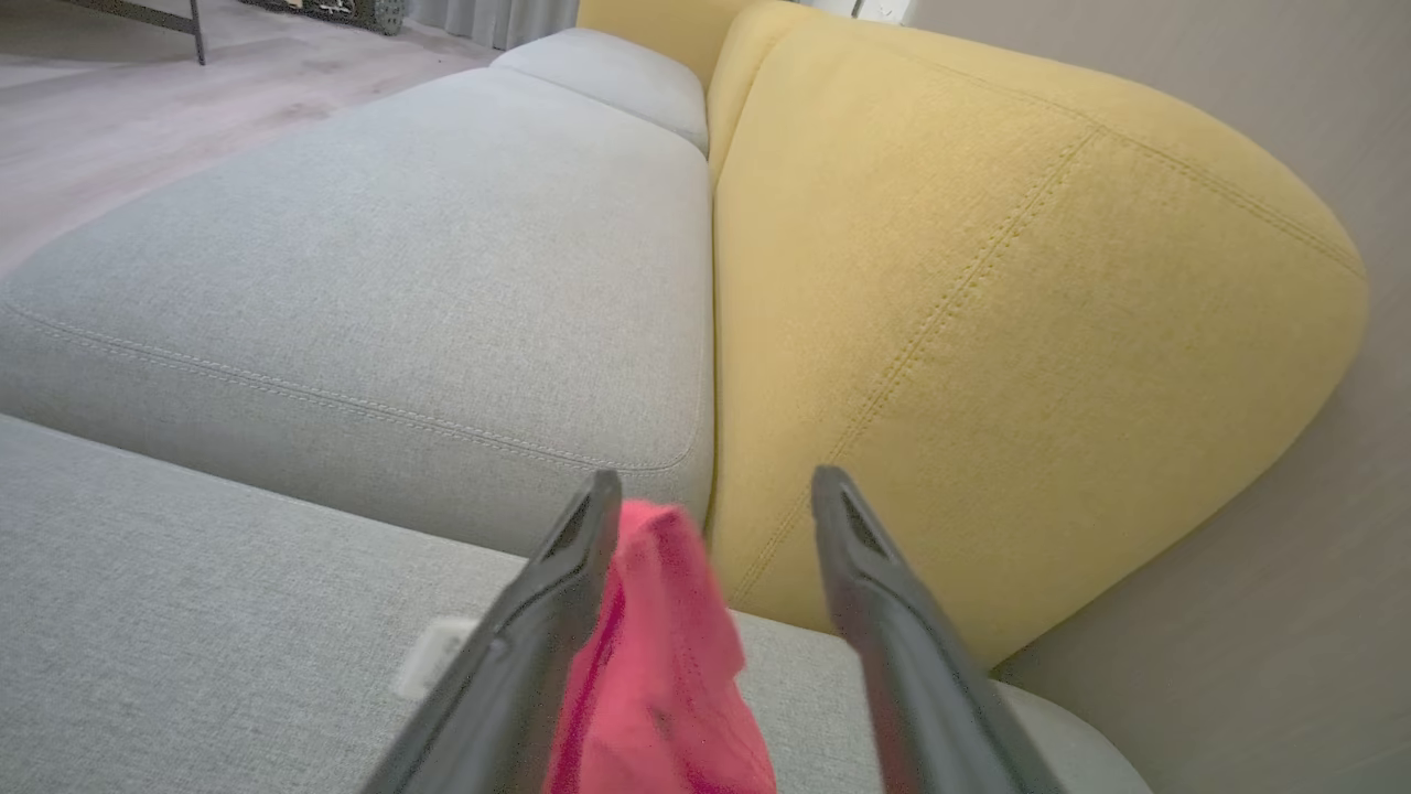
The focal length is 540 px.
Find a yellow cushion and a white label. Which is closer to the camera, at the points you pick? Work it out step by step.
Yellow cushion: pixel (1041, 288), depth ≈ 27.3 cm
White label: pixel (423, 665), depth ≈ 23.2 cm
Compare the depths: 23.2 < 27.3
Closer: white label
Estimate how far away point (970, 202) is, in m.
0.289
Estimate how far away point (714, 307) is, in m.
0.761
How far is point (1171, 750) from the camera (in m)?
0.384
